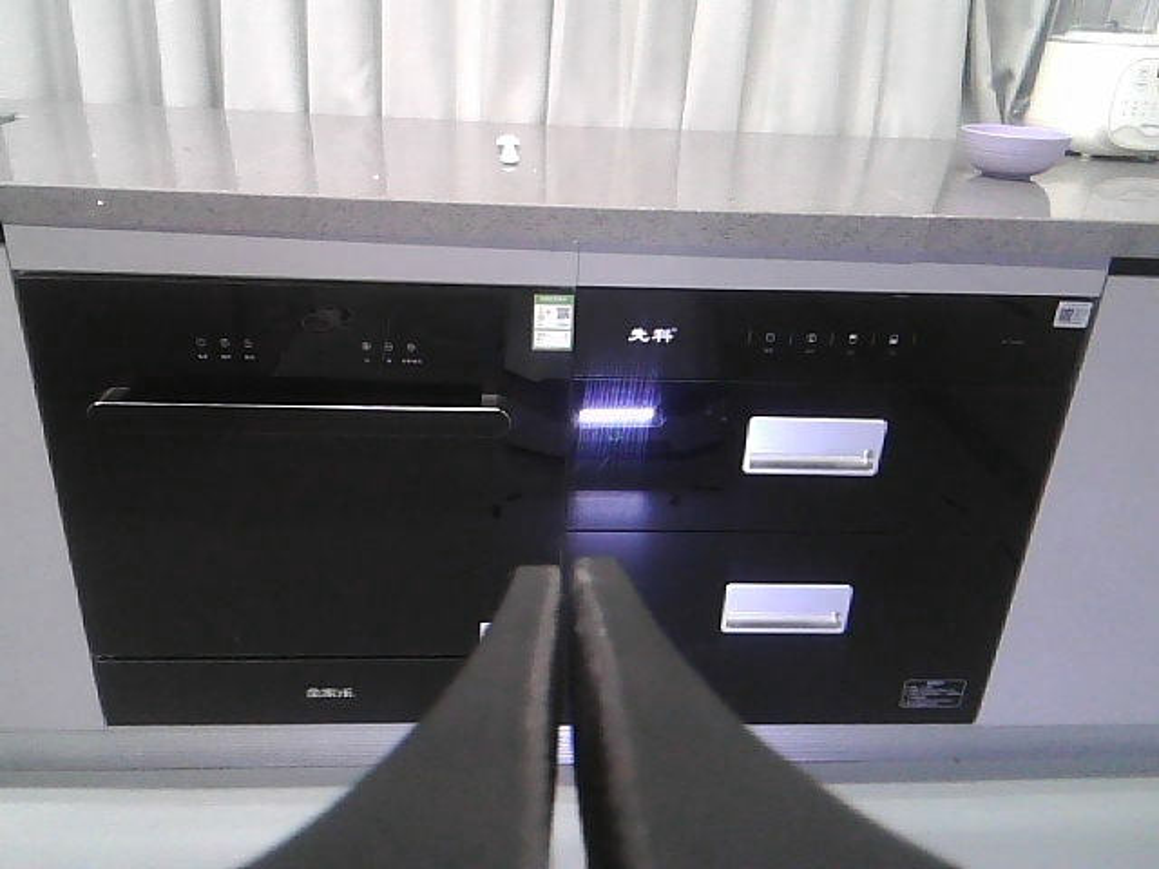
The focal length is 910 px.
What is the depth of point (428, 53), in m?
1.473
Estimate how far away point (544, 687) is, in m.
0.088
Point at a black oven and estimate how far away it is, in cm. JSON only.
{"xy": [308, 471], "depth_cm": 105.1}
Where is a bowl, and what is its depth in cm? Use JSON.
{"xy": [1011, 152], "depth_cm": 114.5}
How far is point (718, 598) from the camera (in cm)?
117.1
